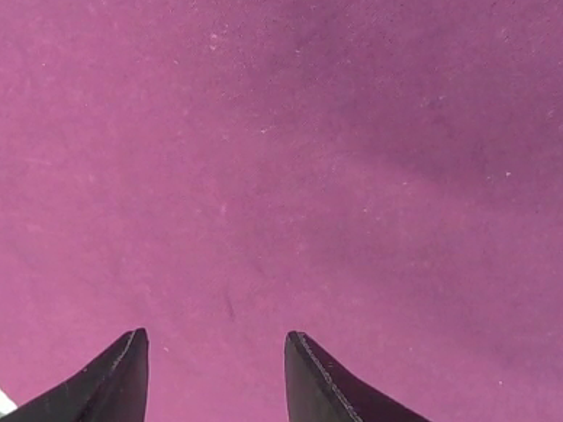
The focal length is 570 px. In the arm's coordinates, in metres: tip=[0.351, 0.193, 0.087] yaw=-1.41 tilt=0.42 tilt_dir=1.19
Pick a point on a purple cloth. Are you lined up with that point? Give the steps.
Purple cloth: at (224, 134)
Spot straight below the gripper: (292, 203)
Offset right in the image ≈ -0.026 m
Offset up in the image ≈ 0.022 m
Image right, in the arm's axes = (cos(yaw), sin(yaw)) = (cos(-1.41), sin(-1.41)) = (0.160, -0.987)
Image up, in the arm's axes = (-sin(yaw), cos(yaw)) = (0.987, 0.160)
Move = offset right × image right + offset up × image up = -0.026 × (0.160, -0.987) + 0.022 × (0.987, 0.160) = (0.018, 0.029) m
New position = tip + move = (0.351, 0.193) + (0.018, 0.029) = (0.369, 0.222) m
Distance to move = √(0.018² + 0.029²) = 0.034 m
Lined up (within 0.02 m)? 0.034 ≥ 0.02, so no
